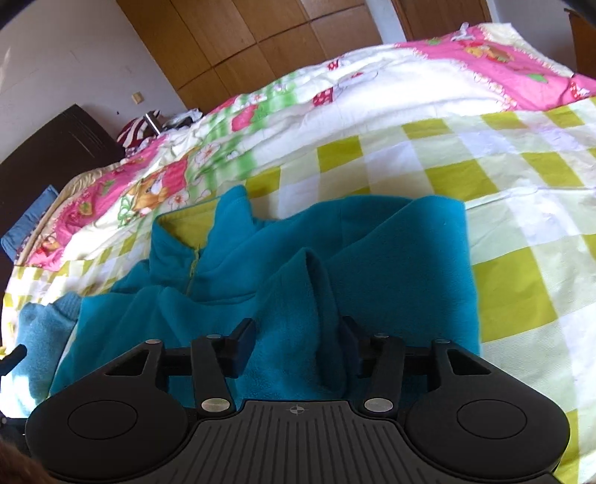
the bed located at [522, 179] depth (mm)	173
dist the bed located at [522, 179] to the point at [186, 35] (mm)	2373
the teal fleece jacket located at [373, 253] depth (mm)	151
